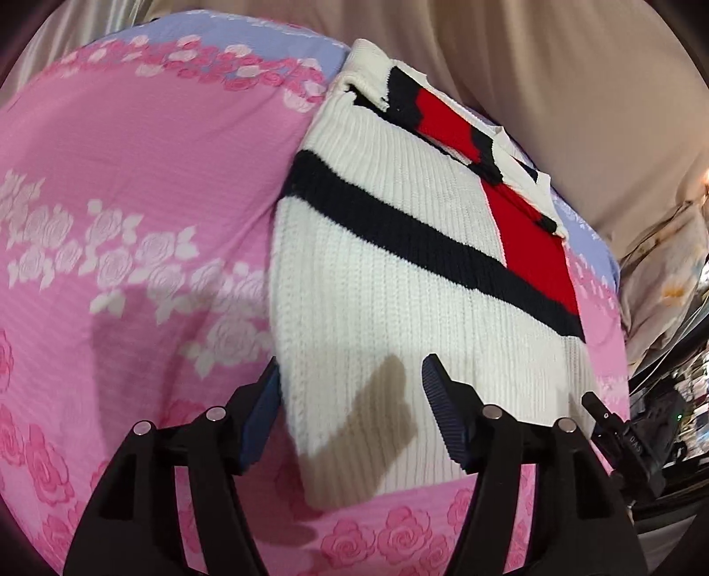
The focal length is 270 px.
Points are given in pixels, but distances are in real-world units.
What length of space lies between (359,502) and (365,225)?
0.160 metres

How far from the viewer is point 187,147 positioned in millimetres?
149

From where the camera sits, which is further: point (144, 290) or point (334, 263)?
point (334, 263)

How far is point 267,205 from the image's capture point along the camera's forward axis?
0.159 m

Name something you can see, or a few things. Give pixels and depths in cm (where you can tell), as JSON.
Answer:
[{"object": "pink rose-print bedsheet", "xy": [110, 200]}, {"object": "knitted sweater", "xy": [399, 275], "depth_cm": 16.5}]

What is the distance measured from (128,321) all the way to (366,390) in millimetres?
123

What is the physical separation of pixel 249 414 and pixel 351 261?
0.103m

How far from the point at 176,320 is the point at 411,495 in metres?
0.152

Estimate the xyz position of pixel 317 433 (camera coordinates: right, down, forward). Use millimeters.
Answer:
(-16, 66, 114)

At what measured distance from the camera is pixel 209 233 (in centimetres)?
13.4

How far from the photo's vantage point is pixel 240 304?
0.420 ft

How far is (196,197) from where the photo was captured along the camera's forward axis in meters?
0.139

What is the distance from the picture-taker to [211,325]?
117 mm

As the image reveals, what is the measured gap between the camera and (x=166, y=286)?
0.370ft

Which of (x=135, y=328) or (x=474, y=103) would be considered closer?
(x=135, y=328)

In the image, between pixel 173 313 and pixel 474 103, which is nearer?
pixel 173 313

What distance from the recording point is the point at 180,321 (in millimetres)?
110

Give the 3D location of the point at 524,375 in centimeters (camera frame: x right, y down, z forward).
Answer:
(14.7, 7.1, 19.0)
